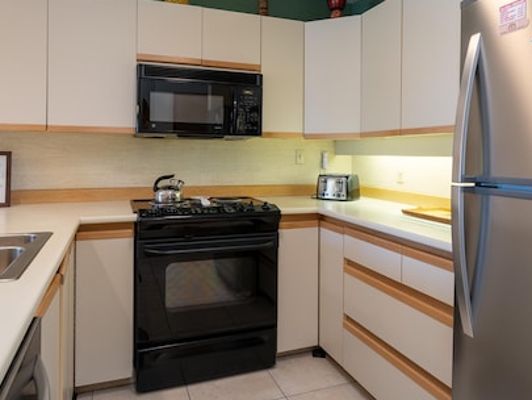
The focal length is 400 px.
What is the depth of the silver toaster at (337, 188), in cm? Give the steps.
Endpoints: (316, 186), (359, 187)
True size ≈ 30.0 cm
Size in pixels = √((359 - 316)² + (187 - 186)²) = 43 px
Distance = focal length × true size / size in pixels = 400 × 30.0 / 43 = 279.1 cm
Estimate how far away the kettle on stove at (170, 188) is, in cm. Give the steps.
Endpoints: (152, 188), (183, 188)
True size ≈ 18.2 cm
Size in pixels = 183 - 152 = 31 px
Distance = focal length × true size / size in pixels = 400 × 18.2 / 31 = 234.8 cm
